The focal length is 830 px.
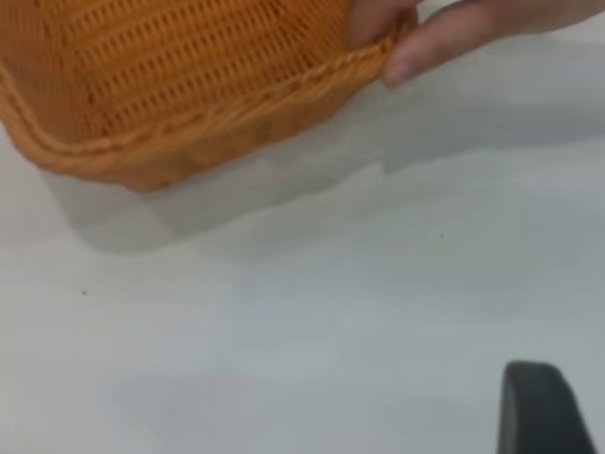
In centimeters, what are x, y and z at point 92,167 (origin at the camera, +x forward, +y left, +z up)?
(36.1, 9.0, 2.6)

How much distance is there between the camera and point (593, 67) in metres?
0.484

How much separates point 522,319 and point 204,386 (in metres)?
0.161

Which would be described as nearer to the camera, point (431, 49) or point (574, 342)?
point (431, 49)

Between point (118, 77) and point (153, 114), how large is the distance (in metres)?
0.033

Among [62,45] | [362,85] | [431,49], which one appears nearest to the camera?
[431,49]

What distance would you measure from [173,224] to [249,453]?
4.93 inches

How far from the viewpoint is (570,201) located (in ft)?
1.462

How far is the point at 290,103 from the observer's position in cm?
37.9

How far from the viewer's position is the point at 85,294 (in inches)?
16.66

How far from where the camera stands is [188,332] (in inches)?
16.29

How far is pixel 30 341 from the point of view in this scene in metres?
0.413

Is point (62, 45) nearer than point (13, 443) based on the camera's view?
No

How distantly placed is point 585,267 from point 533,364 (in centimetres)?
6.2

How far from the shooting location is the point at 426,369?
40.5cm

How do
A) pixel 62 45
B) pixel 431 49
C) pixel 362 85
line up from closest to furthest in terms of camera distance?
pixel 431 49
pixel 362 85
pixel 62 45

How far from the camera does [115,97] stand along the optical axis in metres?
0.475

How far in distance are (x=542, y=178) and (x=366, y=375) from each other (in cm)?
14.9

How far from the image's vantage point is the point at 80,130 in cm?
43.6

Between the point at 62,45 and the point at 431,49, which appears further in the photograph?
the point at 62,45

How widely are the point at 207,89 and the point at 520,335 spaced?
220mm

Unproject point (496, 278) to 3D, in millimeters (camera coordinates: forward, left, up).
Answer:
(426, -100, -27)

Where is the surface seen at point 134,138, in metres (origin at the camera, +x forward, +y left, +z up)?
(0.363, 0.072, 0.038)
